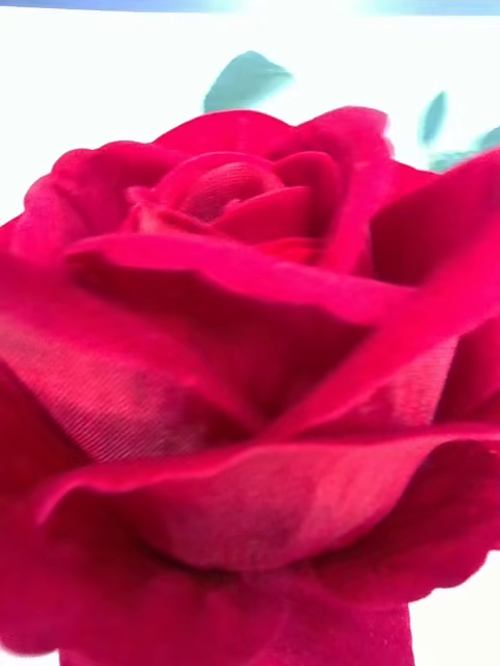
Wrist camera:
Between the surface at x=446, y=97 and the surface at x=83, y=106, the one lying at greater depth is the surface at x=83, y=106.
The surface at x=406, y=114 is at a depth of 0.257m.
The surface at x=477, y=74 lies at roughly 0.251m from the camera.
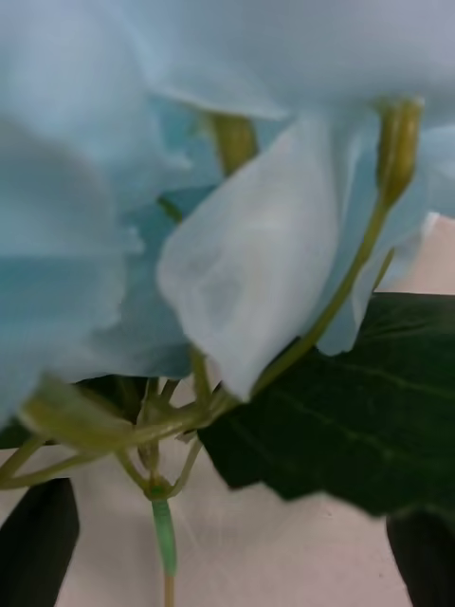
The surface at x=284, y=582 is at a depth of 0.122m.
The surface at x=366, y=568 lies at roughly 0.122m from the camera.
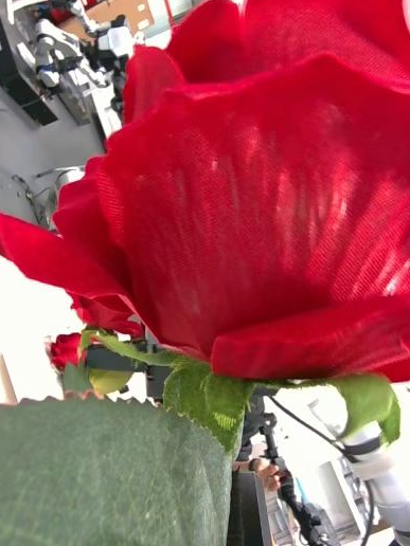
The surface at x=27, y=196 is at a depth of 2.536m.
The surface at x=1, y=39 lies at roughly 3.005m from the camera.
